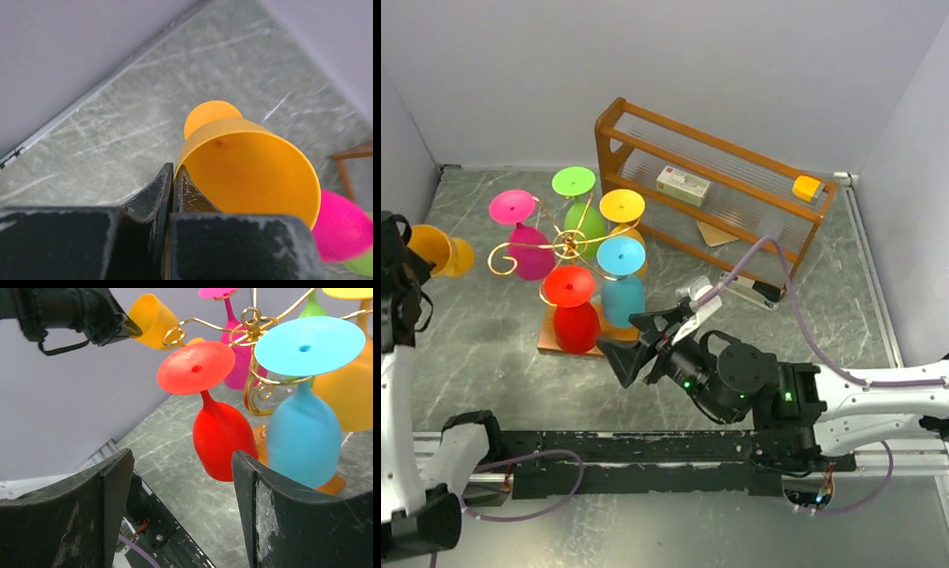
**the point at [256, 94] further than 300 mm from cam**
Yes.

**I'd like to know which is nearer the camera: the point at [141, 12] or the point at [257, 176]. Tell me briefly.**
The point at [257, 176] is closer to the camera.

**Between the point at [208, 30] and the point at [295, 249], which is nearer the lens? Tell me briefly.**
It looks like the point at [295, 249] is nearer.

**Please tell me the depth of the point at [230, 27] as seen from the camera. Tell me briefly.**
The depth is 536 mm.

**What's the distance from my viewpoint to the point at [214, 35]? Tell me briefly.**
The camera is 521 mm from the point at [214, 35].

